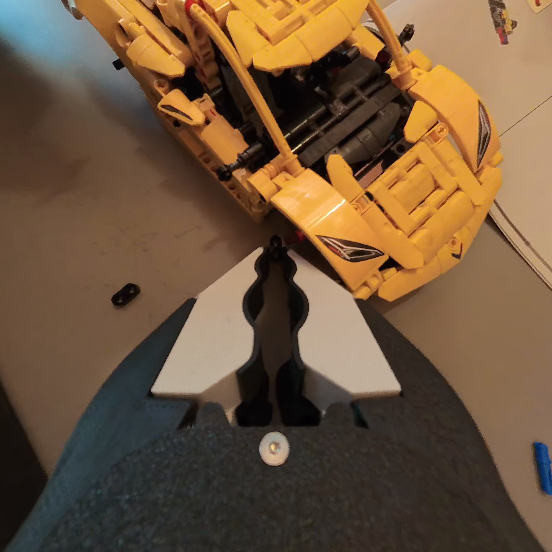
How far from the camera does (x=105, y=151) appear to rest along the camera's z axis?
16.3cm

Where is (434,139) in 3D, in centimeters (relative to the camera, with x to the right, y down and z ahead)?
(8.1, -6.9, 12.6)

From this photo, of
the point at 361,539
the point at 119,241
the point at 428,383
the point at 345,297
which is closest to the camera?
the point at 361,539

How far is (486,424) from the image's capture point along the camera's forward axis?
13.9 cm

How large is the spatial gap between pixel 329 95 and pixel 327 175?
0.043 metres

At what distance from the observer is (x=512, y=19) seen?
17.3cm

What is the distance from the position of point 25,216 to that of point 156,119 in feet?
0.328

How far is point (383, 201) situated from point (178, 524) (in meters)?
0.128

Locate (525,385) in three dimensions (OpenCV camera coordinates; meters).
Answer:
(0.147, 0.064, 0.144)

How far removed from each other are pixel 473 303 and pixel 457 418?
12.5 centimetres

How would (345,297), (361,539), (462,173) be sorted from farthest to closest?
(462,173) > (345,297) > (361,539)

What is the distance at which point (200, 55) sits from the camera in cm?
11.9

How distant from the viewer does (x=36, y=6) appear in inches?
7.15

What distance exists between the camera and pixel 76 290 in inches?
5.72

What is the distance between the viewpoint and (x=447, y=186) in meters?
0.124

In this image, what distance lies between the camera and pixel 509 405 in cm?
14.1

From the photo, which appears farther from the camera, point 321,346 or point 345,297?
point 345,297

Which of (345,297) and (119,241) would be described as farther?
(119,241)

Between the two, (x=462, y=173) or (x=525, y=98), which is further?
(x=525, y=98)

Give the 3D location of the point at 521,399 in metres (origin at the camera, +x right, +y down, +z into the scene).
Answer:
(0.143, 0.072, 0.142)

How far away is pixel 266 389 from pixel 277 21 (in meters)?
0.171

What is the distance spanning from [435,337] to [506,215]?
96 millimetres

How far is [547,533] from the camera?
129mm
